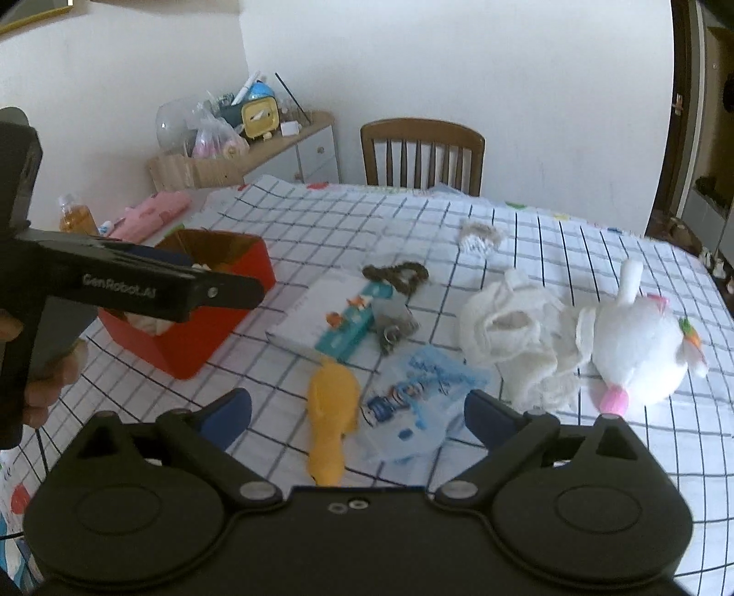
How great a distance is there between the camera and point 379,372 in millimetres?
302

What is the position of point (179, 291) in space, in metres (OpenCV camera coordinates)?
(-0.077, -0.009, 0.130)

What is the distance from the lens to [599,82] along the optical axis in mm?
720

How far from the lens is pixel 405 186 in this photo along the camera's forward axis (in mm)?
1189

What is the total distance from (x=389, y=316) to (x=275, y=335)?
112mm

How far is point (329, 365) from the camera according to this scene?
272 mm

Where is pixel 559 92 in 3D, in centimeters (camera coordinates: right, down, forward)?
(65.6, -72.8, 80.9)

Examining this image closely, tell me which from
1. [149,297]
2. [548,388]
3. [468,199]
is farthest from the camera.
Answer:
[468,199]

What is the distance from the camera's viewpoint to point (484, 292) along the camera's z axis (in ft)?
1.042

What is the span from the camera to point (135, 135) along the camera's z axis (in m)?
0.715

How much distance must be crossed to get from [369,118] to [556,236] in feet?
3.049

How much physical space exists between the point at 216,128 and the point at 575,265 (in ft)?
2.908

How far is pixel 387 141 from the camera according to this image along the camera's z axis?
3.610 feet

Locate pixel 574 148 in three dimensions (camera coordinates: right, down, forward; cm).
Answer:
(74.2, -57.1, 91.7)

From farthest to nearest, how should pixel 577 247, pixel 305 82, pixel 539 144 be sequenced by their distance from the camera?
1. pixel 305 82
2. pixel 539 144
3. pixel 577 247

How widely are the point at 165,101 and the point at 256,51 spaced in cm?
48.2

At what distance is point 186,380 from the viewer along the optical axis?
12.28 inches

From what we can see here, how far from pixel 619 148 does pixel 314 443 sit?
1.305m

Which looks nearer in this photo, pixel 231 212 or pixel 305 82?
pixel 231 212

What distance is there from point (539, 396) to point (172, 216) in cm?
72.5

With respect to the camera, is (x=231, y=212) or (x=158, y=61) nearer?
(x=231, y=212)

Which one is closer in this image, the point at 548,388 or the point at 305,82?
the point at 548,388

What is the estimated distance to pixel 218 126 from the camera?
2.509ft
